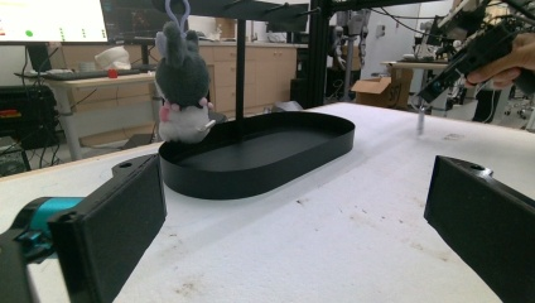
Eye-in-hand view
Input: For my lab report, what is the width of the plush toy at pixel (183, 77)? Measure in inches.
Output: 2.2
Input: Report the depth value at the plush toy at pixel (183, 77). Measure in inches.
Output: 11.4
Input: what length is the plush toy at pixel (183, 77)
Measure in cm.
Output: 12.1
